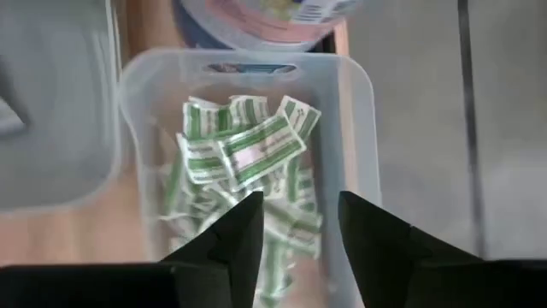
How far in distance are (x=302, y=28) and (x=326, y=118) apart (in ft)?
0.341

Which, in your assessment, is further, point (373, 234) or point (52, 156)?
point (52, 156)

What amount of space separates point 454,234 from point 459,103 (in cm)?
59.3

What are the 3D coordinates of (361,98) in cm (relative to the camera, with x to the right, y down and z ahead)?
(5.1, -3.4, 17.1)

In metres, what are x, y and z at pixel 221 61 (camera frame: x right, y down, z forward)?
(-0.031, -0.051, 0.152)

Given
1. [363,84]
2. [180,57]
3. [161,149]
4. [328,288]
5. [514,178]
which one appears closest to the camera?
[180,57]

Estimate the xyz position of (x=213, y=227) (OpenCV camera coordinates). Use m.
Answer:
(-0.018, 0.020, 0.074)

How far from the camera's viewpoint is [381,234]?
7.1cm

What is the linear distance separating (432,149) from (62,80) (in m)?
1.295

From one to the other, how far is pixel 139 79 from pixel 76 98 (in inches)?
3.34

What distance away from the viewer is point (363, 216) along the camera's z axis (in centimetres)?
8.2

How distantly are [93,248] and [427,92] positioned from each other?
51.37 inches

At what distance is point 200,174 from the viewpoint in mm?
174

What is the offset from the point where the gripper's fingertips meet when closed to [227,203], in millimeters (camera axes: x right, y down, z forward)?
(-42, 12, 64)

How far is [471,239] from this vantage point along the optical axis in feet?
4.167

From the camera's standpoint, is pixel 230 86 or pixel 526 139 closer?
pixel 230 86

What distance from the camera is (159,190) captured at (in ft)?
0.656

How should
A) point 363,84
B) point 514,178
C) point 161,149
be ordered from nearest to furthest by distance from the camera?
point 363,84 → point 161,149 → point 514,178

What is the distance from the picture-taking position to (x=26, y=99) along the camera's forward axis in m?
0.175

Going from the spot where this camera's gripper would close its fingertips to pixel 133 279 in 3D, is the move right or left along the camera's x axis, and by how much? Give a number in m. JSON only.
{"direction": "left", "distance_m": 0.029}

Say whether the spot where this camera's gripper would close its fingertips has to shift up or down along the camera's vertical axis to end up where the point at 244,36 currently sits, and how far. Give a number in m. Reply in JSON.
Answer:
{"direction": "up", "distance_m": 0.075}

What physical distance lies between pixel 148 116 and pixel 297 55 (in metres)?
0.109

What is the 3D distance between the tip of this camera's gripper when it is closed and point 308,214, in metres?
0.094

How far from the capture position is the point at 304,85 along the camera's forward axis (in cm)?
20.3

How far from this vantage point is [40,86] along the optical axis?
0.584 ft

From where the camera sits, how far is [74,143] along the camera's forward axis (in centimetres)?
18.3
